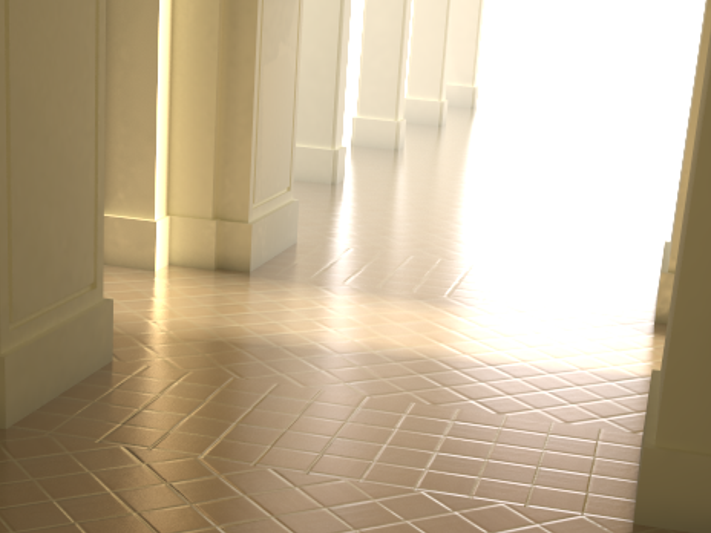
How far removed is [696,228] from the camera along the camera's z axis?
6.49m

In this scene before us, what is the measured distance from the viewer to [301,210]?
15.0m

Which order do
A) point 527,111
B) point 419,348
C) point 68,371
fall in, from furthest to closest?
point 527,111
point 419,348
point 68,371

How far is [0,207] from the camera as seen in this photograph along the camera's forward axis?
7.36m

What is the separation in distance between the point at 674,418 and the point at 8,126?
152 inches

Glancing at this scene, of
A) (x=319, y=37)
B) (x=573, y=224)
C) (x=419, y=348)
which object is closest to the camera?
(x=419, y=348)

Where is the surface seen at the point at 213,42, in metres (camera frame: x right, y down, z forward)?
(-1.17, -1.84, 11.45)

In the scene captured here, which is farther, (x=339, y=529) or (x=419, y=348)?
(x=419, y=348)

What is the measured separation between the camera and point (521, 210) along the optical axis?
1605 cm

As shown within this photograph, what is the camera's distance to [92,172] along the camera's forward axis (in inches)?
334

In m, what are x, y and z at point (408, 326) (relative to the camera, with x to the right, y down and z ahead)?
(0.41, 0.47, 10.37)

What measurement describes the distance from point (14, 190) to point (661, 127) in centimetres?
2109

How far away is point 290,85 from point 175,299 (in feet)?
9.29

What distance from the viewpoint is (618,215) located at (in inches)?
639

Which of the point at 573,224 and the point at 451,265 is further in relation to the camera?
the point at 573,224

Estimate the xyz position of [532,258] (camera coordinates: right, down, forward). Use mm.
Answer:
(1753, -74, 13330)

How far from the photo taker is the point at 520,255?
13.4 metres

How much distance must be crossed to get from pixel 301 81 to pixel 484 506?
417 inches

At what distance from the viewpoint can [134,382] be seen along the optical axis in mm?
8541

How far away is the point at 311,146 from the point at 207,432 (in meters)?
9.54

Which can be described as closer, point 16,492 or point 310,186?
point 16,492

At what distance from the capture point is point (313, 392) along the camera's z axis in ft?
28.1

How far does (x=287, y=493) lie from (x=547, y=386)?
9.13 ft
